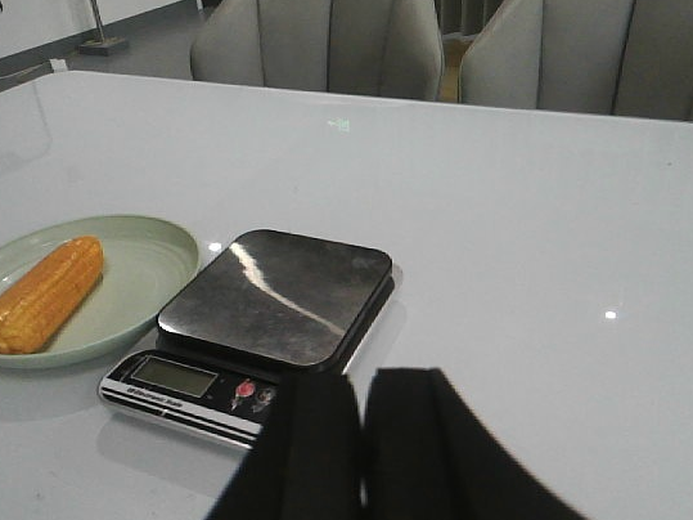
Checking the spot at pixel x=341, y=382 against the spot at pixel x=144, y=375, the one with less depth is the spot at pixel x=341, y=382.
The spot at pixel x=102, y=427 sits 41.1 centimeters from the camera.
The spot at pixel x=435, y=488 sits 8.0 centimeters from the camera.
